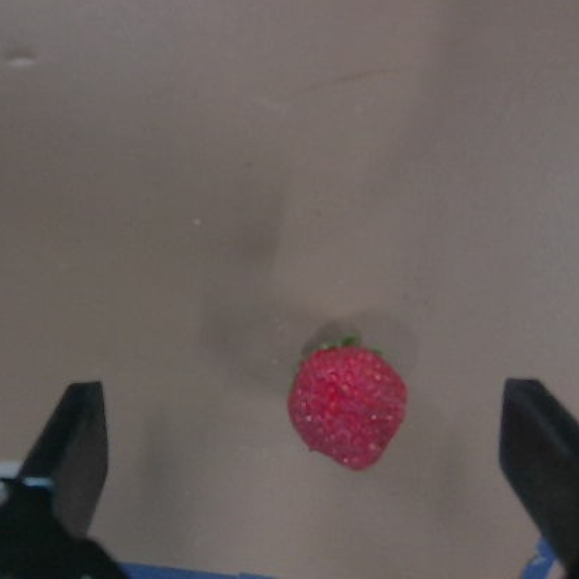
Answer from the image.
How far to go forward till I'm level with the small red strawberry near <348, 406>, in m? 0.008
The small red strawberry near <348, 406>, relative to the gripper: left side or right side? right
